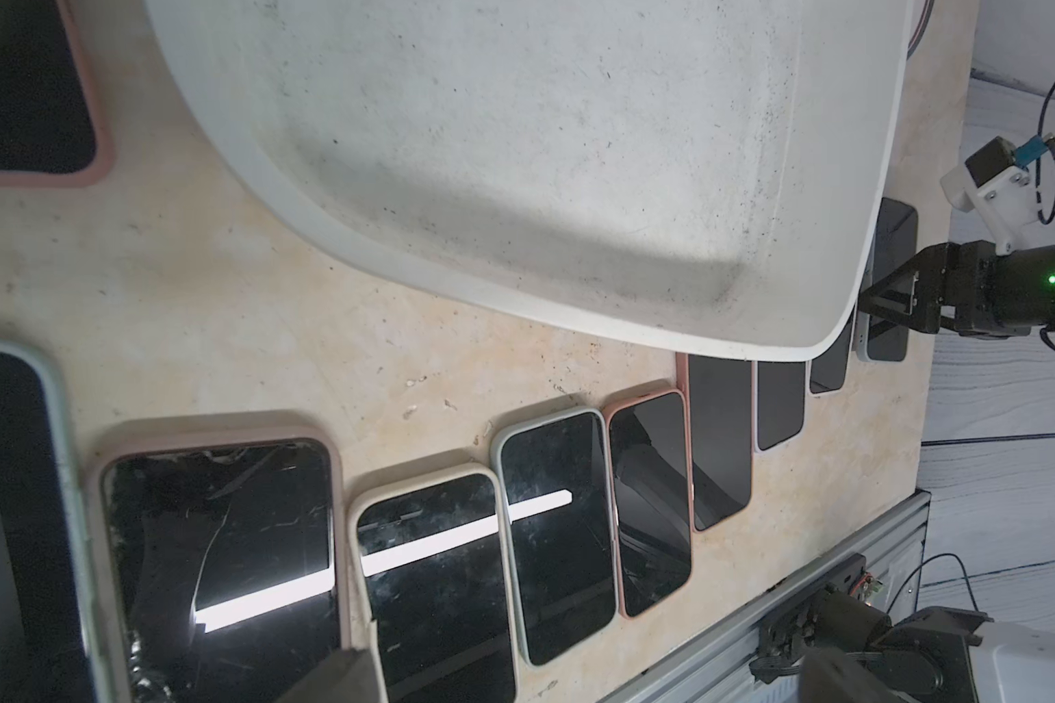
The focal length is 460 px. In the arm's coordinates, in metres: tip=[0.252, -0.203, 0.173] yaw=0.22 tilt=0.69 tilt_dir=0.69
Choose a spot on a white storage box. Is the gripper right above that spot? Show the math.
White storage box: at (539, 144)
Spot straight below the gripper: (377, 463)
Offset right in the image ≈ 0.086 m
Offset up in the image ≈ 0.145 m
Image right, in the arm's axes = (cos(yaw), sin(yaw)) = (cos(0.22), sin(0.22)) = (0.976, 0.218)
Image up, in the arm's axes = (-sin(yaw), cos(yaw)) = (-0.218, 0.976)
Move = offset right · image right + offset up · image up = 0.086 · (0.976, 0.218) + 0.145 · (-0.218, 0.976) = (0.052, 0.160) m
New position = tip + move = (0.252, -0.203) + (0.052, 0.160) = (0.304, -0.043) m
Distance to move = √(0.052² + 0.160²) = 0.168 m
Lined up (within 0.02 m)? 0.168 ≥ 0.02, so no
